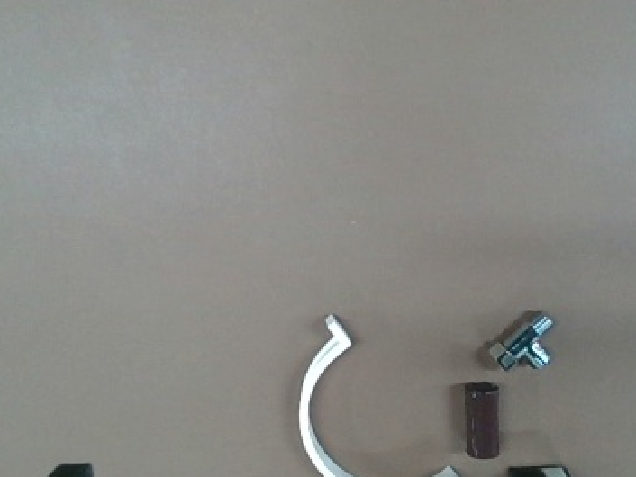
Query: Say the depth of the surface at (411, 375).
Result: Around 61.6 centimetres
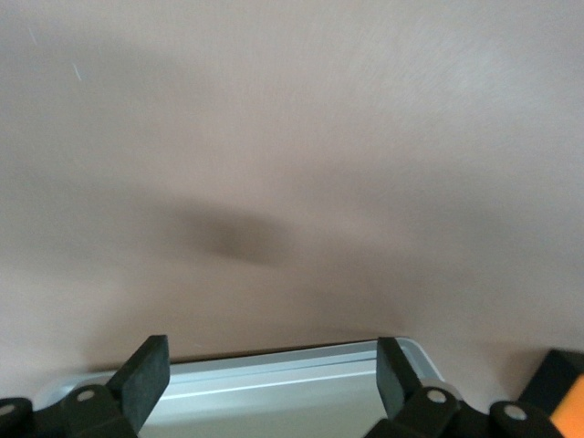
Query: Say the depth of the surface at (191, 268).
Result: Around 24.9 centimetres
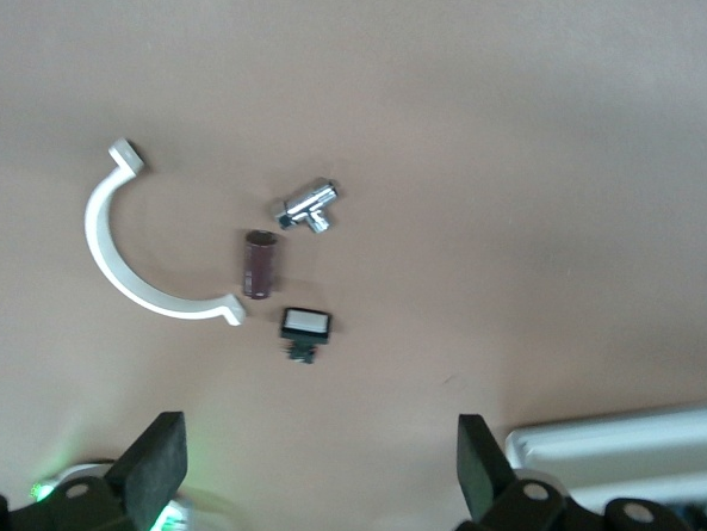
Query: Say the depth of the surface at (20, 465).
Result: Around 62.0 centimetres
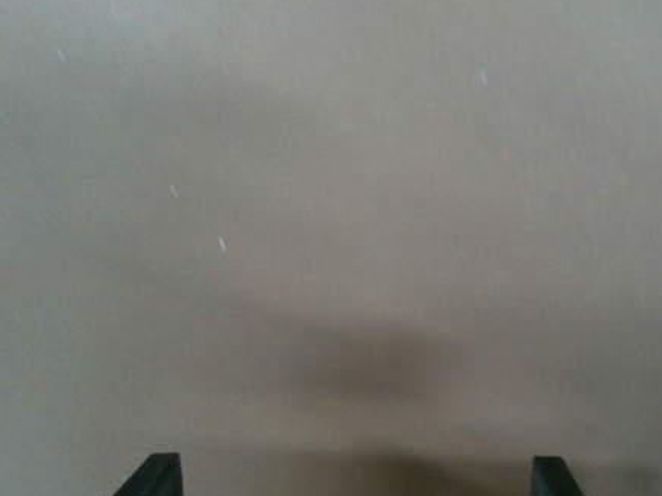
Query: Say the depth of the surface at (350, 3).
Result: Around 20.1 centimetres
